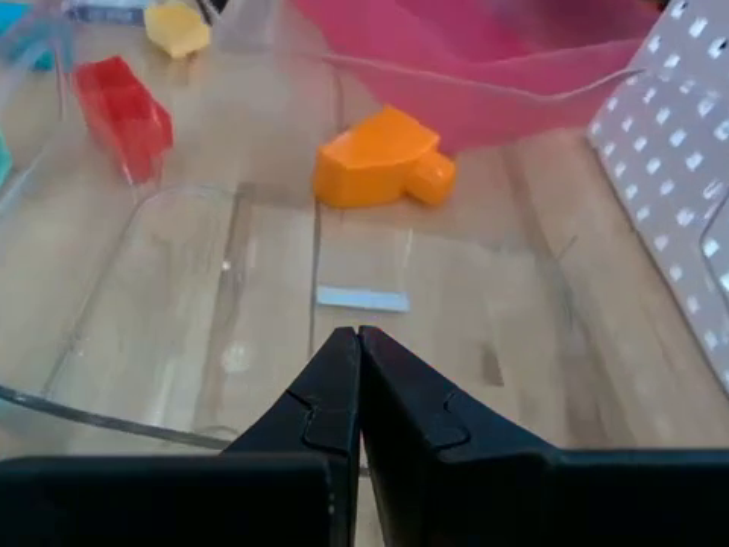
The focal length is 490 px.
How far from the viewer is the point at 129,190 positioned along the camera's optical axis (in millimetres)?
250

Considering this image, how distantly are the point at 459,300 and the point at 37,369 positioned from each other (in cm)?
19.1

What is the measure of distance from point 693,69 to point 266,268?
0.247m

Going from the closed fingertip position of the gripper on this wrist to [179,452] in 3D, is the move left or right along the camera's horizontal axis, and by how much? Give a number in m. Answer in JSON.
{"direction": "left", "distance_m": 0.070}

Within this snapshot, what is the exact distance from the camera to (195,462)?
0.034 metres

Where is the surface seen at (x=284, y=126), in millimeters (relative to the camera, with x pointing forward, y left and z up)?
(307, 51, 92)

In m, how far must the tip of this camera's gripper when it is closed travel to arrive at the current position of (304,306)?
0.125

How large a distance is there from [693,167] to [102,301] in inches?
11.83

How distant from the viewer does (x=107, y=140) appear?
0.235m

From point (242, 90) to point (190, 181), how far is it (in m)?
0.093

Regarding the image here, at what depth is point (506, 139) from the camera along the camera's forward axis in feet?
1.118

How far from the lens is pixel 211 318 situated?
0.217 m

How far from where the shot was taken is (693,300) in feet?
0.878

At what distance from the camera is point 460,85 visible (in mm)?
280

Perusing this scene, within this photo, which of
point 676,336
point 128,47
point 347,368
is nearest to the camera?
point 347,368

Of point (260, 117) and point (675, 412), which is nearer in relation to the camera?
point (675, 412)

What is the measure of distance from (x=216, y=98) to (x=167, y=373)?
19.3cm

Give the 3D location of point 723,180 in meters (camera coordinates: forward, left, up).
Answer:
(0.256, -0.174, 0.045)

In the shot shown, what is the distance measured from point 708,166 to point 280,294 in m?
0.224

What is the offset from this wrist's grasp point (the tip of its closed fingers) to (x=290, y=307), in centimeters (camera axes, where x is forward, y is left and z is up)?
(11.9, 3.5, 0.3)

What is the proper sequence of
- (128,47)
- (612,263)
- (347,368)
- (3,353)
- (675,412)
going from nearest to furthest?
(347,368) < (3,353) < (675,412) < (612,263) < (128,47)

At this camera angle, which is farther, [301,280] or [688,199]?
[688,199]

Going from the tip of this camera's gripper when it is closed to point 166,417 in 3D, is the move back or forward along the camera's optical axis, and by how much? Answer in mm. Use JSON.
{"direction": "forward", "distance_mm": 76}

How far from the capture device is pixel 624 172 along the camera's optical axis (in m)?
0.318

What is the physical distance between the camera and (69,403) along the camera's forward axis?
18.1cm

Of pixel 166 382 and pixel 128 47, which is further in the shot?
pixel 128 47

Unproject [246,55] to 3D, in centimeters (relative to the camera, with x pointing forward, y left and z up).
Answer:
(34.7, 8.5, 15.6)
